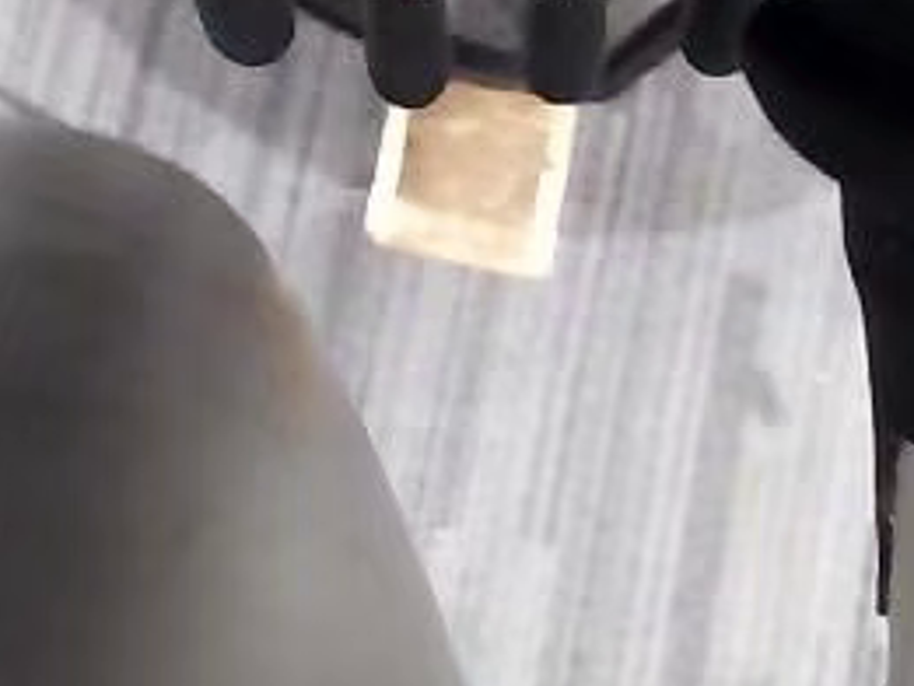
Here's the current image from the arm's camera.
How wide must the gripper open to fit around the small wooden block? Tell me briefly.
About 11.4 centimetres across.
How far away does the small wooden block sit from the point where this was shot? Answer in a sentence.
It's 64.4 centimetres away.
